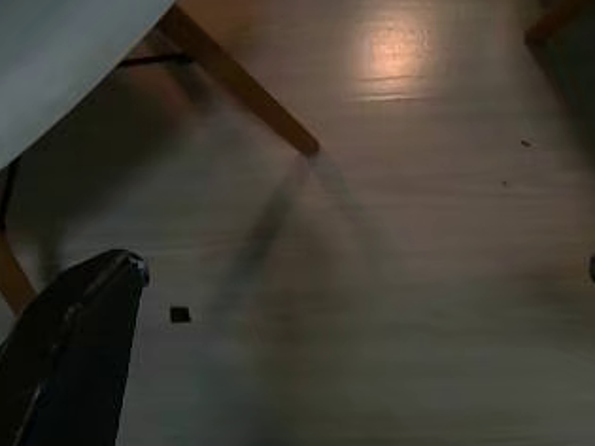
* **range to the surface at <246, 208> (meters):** 0.887
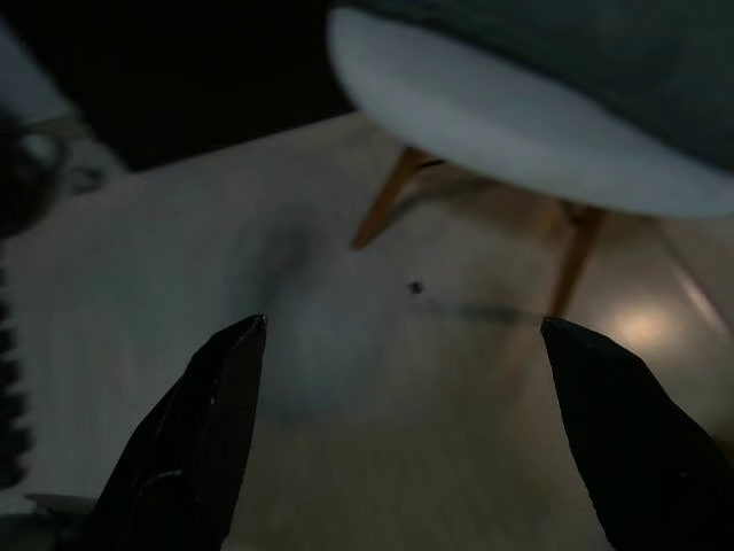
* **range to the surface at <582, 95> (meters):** 0.293
